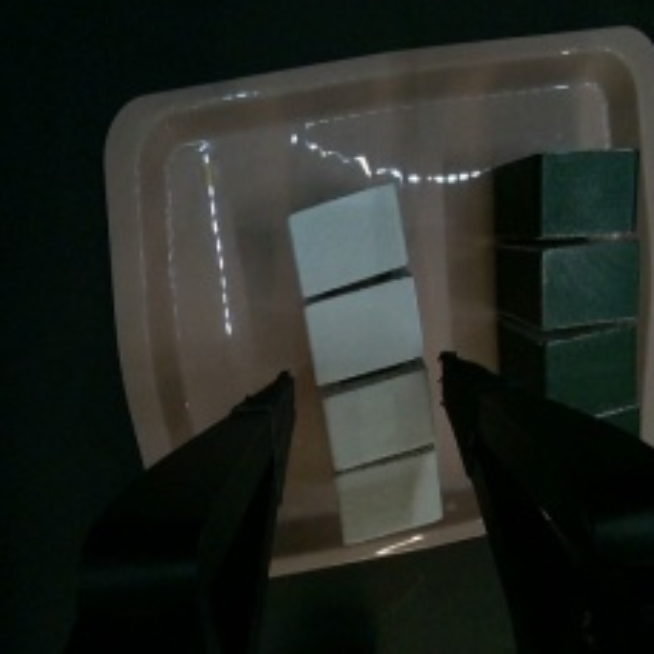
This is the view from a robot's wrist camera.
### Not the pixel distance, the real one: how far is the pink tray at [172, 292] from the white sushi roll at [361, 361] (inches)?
About 3 inches.

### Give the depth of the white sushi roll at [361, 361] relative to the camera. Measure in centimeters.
About 14 centimeters.

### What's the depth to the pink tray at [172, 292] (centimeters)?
About 17 centimeters.

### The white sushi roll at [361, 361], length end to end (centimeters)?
About 3 centimeters.

